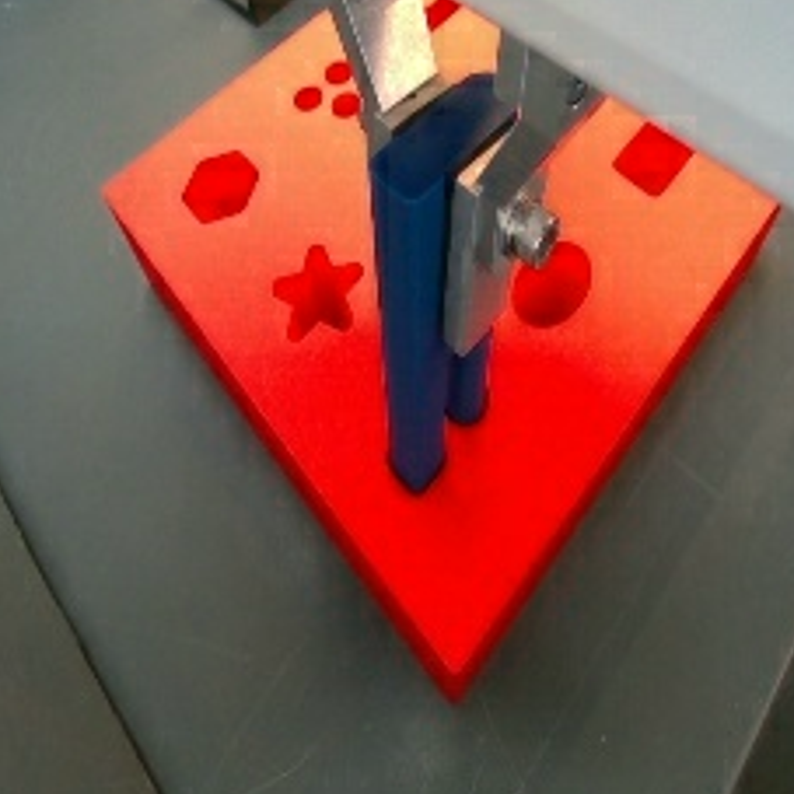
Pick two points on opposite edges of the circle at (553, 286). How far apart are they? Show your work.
True size ≈ 3.6 cm
Edges: (515, 314), (589, 262)
Size in pixels = sqrt((589 - 515)^2 + (314 - 262)^2) = 90 px
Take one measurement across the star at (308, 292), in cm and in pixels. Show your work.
True size ≈ 3.2 cm
Edges: (279, 300), (357, 281)
Size in pixels = sqrt((357 - 279)^2 + (300 - 281)^2) = 80 px
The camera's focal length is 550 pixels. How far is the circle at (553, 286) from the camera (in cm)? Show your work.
Distance from the camera = focal length * true size / size in pixels = 550 * 3.6 / 90 = 22.0 cm
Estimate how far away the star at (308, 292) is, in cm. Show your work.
Distance from the camera = focal length * true size / size in pixels = 550 * 3.2 / 80 = 22.0 cm
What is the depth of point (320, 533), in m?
0.235
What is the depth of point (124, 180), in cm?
25.5
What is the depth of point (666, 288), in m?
0.214
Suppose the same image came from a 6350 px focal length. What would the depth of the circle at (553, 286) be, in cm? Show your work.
Distance from the camera = focal length * true size / size in pixels = 6350 * 3.6 / 90 = 254.0 cm
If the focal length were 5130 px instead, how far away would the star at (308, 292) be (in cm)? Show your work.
Distance from the camera = focal length * true size / size in pixels = 5130 * 3.2 / 80 = 205.2 cm
